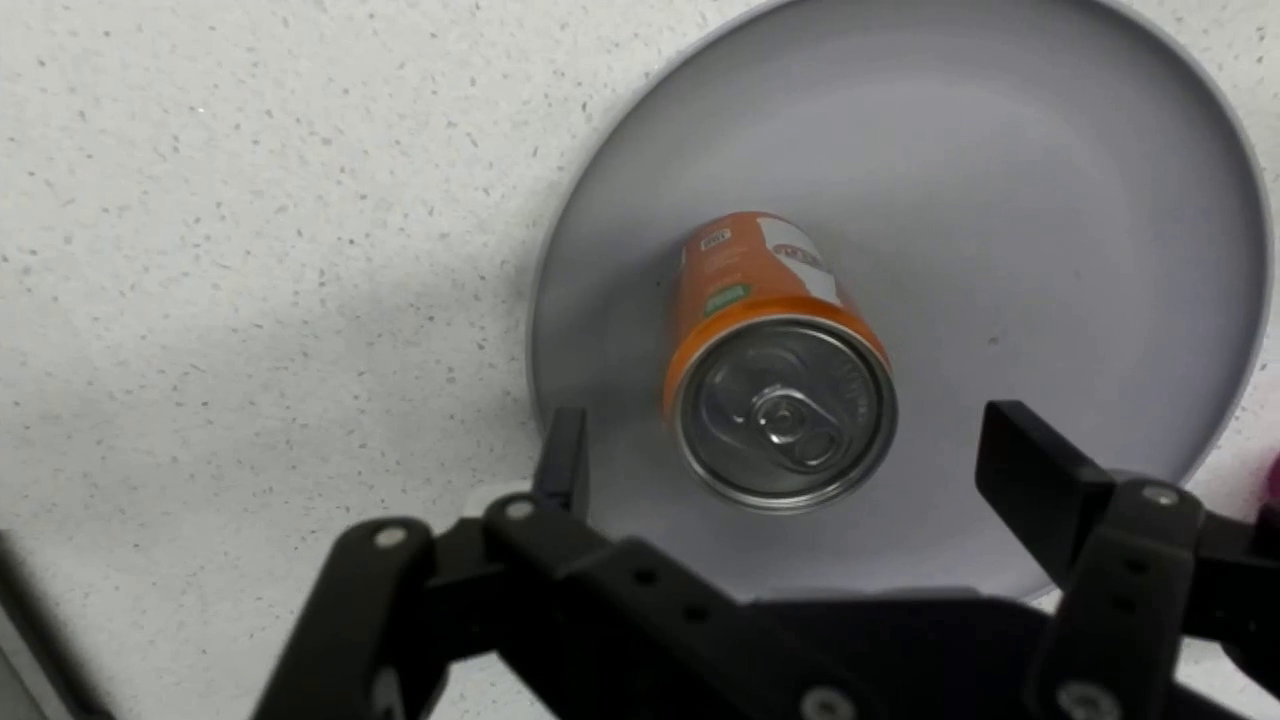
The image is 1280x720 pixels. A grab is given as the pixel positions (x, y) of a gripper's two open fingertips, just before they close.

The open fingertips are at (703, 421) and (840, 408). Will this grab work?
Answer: No

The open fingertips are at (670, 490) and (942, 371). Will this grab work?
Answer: Yes

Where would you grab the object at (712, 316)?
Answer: [[632, 405], [905, 325]]

